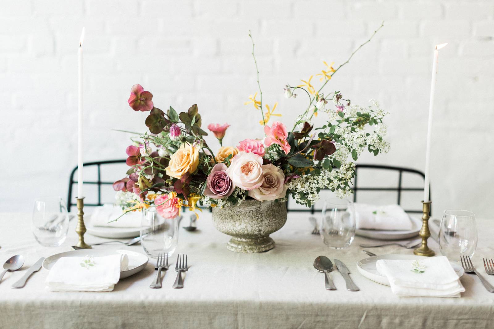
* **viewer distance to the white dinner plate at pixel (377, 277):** 58.2 in
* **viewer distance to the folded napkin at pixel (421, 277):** 57.0 in
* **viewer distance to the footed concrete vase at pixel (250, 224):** 64.6 in
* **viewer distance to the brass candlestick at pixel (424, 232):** 66.3 in
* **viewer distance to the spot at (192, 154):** 61.0 in
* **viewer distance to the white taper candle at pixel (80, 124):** 64.9 in
